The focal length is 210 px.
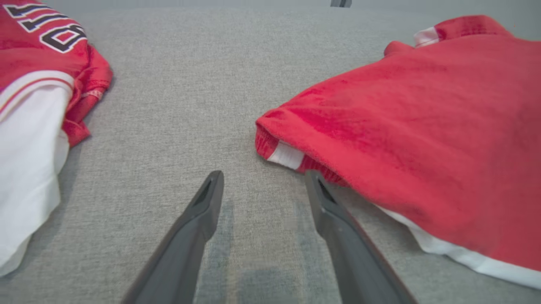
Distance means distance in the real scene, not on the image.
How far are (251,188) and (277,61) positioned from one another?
0.142 metres

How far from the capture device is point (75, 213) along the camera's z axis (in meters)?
0.128

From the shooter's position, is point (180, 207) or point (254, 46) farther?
point (254, 46)

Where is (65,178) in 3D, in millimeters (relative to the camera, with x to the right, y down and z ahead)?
(-142, 13, 138)

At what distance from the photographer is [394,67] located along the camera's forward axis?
0.470ft

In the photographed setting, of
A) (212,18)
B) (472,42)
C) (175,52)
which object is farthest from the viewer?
(212,18)

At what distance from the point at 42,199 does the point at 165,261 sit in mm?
114

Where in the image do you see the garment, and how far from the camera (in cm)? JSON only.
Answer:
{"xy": [414, 126], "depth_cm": 12.0}

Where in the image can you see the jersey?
(38,85)

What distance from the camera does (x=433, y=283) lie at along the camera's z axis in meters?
0.126

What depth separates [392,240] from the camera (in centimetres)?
13.4

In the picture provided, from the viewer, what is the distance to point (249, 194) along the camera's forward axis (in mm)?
141

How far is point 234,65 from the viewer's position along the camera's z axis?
0.206 metres

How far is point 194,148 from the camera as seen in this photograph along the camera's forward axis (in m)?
0.155

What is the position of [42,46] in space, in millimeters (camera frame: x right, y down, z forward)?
(-212, -107, 179)

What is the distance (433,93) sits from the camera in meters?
0.126

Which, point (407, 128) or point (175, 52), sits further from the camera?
point (175, 52)

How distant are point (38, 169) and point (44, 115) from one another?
4.2 centimetres

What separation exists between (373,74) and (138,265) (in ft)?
0.640
